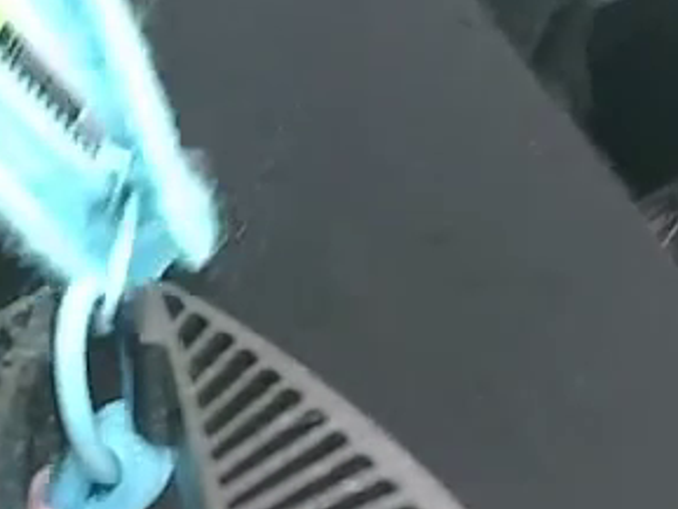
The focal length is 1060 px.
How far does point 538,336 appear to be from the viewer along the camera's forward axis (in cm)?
41.0

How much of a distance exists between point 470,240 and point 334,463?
0.315 m

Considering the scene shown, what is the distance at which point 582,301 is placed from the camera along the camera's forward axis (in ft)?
1.428

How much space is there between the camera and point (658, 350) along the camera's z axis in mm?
450

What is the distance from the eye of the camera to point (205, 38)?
376mm

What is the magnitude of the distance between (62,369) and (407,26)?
1.158 ft

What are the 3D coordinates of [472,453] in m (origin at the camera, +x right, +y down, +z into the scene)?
(0.042, 0.064, 0.364)

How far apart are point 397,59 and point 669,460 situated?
181 mm

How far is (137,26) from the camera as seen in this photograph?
35.8 cm

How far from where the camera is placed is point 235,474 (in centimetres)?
10.0

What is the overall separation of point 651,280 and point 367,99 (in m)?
0.145

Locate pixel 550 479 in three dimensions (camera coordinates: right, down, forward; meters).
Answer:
(0.069, 0.075, 0.380)

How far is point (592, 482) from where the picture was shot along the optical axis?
39.2 cm

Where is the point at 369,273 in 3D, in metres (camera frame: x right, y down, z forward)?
(0.010, 0.006, 0.372)

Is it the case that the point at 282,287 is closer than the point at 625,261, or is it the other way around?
the point at 282,287

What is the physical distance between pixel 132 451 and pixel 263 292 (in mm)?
217

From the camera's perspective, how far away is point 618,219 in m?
0.476

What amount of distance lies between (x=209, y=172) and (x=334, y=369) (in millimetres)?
75

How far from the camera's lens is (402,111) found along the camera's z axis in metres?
0.424
